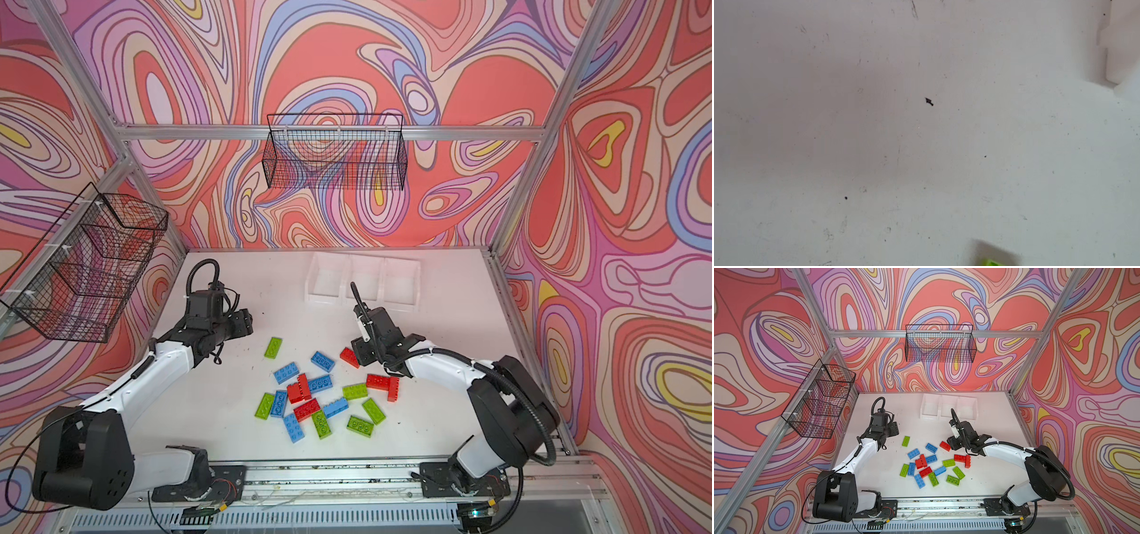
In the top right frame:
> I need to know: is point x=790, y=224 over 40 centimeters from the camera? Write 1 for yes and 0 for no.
0
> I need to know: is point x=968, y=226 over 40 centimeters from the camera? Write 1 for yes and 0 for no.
0
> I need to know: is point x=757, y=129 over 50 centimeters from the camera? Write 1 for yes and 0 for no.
0
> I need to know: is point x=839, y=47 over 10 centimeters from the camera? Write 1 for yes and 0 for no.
1
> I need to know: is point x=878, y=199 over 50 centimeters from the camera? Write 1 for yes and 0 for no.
0
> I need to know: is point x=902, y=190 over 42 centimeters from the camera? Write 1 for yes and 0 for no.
0
